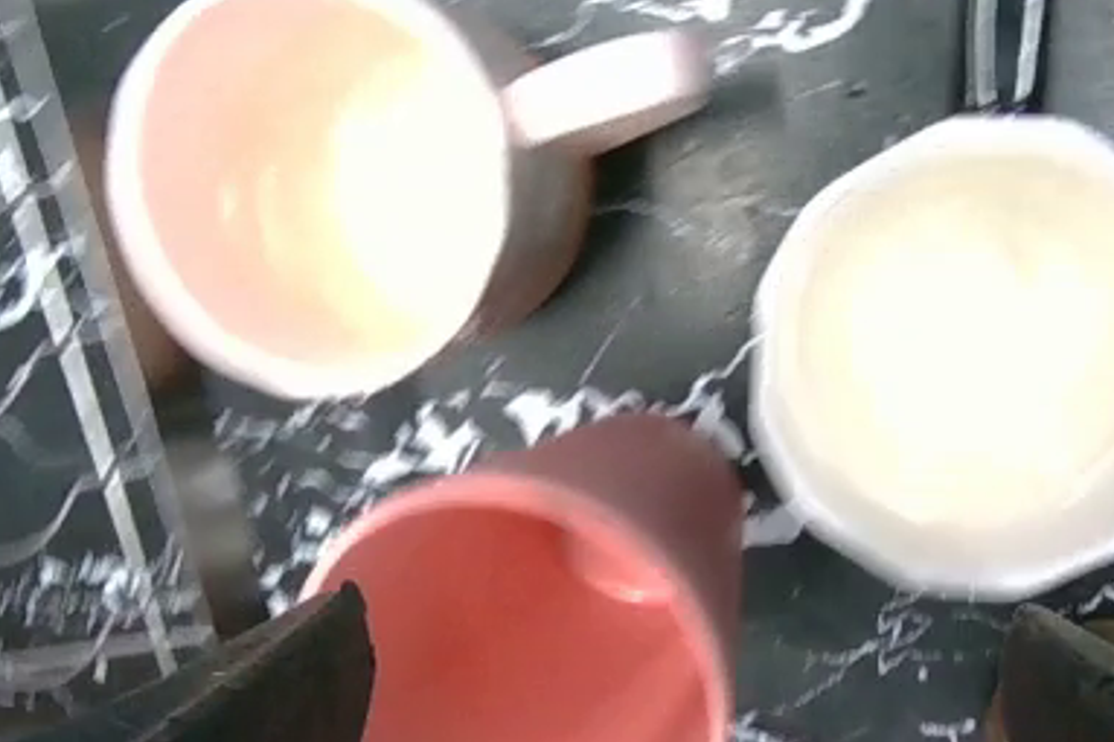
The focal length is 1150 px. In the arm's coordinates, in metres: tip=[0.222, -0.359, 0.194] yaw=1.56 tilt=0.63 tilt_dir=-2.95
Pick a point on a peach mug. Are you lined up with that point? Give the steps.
Peach mug: pixel (309, 170)
Where the gripper would land if lowered vertically: (782, 389)
Offset right in the image ≈ -0.114 m
Offset up in the image ≈ 0.060 m
Image right, in the arm's axes = (cos(yaw), sin(yaw)) = (cos(1.56), sin(1.56)) = (0.011, 1.000)
Image up, in the arm's axes = (-sin(yaw), cos(yaw)) = (-1.000, 0.011)
Move = offset right · image right + offset up · image up = -0.114 · (0.011, 1.000) + 0.060 · (-1.000, 0.011) = (-0.061, -0.113) m
Target = tip + move = (0.222, -0.359) + (-0.061, -0.113) = (0.161, -0.472) m
Length of the move = √((-0.061)² + (-0.113)²) = 0.128 m
Lined up (within 0.02 m)? 0.128 ≥ 0.02, so no
